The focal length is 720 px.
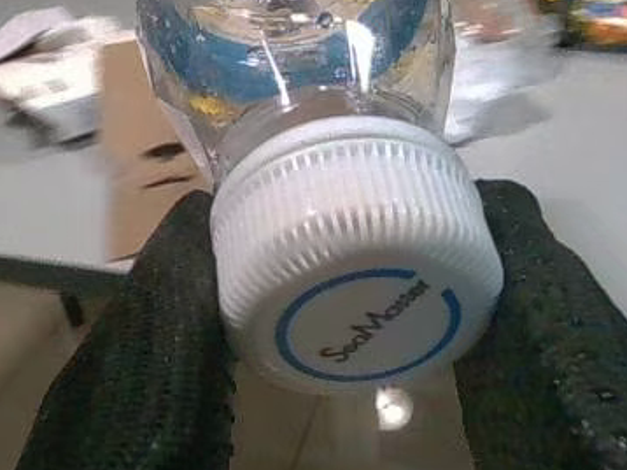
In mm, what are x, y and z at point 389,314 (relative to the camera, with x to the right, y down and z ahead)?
(8, 8, 73)

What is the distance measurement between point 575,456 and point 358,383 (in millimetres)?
27

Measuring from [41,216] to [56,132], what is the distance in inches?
3.29

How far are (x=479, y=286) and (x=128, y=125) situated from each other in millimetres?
322

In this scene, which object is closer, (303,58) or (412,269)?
(412,269)

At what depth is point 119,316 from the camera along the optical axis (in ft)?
0.227

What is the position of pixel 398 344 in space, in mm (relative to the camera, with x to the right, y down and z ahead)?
(9, 12, 77)

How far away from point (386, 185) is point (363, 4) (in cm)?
4.1

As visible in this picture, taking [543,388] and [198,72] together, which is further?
[198,72]

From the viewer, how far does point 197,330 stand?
0.068 metres

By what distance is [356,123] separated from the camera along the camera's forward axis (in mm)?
72

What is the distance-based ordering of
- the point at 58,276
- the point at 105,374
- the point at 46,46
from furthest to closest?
the point at 46,46 → the point at 58,276 → the point at 105,374

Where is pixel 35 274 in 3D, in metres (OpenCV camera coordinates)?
(-0.121, 0.017, 0.306)

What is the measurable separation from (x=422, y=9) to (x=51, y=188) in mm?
287

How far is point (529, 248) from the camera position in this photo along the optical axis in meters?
0.077

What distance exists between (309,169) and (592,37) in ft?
1.269

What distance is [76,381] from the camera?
0.064 m

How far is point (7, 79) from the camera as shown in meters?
0.388

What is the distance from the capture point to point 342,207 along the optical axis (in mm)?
65

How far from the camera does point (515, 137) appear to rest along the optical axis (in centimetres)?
34.0

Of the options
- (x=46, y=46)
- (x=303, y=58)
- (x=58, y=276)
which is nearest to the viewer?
(x=303, y=58)

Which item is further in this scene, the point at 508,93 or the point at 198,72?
the point at 508,93

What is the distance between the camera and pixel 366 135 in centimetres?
7.1
